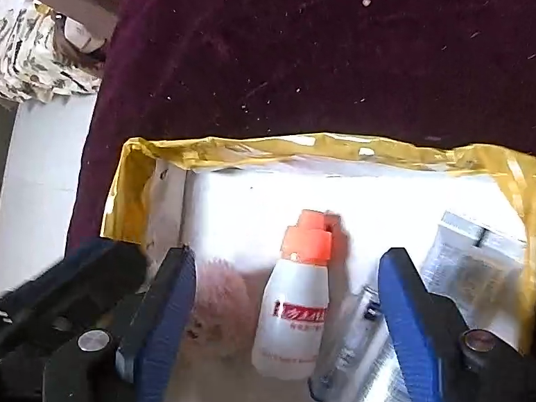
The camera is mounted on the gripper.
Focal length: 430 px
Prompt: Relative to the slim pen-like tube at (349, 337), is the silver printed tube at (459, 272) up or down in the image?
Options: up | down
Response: up

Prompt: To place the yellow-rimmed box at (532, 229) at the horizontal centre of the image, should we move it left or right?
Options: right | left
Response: left

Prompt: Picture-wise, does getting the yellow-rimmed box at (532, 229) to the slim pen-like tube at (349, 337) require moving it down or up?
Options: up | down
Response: down

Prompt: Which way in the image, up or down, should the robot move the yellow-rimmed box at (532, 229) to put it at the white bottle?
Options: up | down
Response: down

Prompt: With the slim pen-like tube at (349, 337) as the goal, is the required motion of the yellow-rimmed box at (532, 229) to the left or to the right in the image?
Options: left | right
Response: left

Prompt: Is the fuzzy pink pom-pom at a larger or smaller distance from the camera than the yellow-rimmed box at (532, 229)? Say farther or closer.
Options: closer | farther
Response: farther

